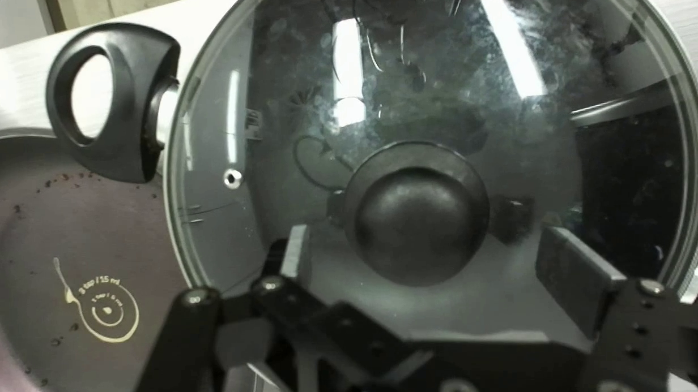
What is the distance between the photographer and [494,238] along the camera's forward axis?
0.599 ft

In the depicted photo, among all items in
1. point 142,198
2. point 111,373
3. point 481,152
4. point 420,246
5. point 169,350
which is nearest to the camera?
point 169,350

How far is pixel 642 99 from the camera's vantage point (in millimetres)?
171

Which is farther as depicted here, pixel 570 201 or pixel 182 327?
pixel 570 201

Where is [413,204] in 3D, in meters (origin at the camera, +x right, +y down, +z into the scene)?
(0.023, 0.003, 0.152)

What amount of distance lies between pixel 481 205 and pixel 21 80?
378mm

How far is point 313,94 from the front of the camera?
0.18 meters

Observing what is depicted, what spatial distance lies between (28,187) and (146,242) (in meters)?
0.11

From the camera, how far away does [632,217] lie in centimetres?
18.0

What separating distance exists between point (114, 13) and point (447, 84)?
148.4 centimetres

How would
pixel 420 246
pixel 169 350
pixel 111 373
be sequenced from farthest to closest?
pixel 111 373
pixel 420 246
pixel 169 350

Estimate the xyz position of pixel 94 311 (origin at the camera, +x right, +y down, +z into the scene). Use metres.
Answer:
(-0.229, 0.104, 0.374)

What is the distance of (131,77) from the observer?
0.694 ft

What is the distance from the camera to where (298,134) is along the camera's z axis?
186 mm

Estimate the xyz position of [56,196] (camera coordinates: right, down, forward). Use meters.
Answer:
(-0.248, 0.000, 0.351)

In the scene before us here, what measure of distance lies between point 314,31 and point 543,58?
94 mm

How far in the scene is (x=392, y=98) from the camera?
0.17m

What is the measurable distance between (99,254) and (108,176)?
0.17 m

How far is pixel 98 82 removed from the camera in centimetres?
32.8

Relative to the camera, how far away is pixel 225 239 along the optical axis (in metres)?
0.22

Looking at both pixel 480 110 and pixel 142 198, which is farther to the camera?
pixel 142 198

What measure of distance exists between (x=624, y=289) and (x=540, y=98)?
0.08 m
